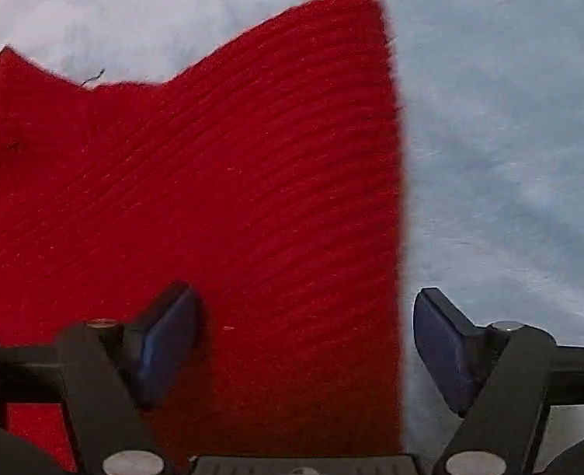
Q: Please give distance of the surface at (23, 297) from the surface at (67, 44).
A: 18.6 cm
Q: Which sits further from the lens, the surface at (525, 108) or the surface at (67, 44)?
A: The surface at (67, 44)
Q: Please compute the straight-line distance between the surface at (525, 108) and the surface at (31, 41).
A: 28.6 cm
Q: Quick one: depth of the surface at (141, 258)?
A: 16.6 cm
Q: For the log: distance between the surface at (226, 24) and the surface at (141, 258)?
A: 15.5 cm
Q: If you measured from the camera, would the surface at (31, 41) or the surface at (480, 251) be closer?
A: The surface at (480, 251)
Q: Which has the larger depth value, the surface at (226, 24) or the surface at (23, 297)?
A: The surface at (226, 24)
